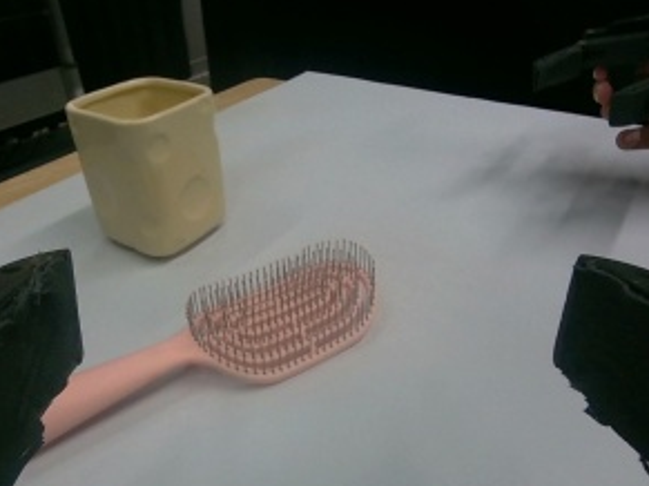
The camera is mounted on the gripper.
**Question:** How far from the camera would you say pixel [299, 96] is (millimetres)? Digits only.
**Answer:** 661

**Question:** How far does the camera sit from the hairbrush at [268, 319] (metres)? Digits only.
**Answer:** 0.289

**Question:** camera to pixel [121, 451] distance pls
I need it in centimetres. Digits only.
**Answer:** 22.7

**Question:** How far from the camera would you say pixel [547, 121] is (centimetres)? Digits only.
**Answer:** 58.5

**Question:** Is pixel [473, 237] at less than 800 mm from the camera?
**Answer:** yes

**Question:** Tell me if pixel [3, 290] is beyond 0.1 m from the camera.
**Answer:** no

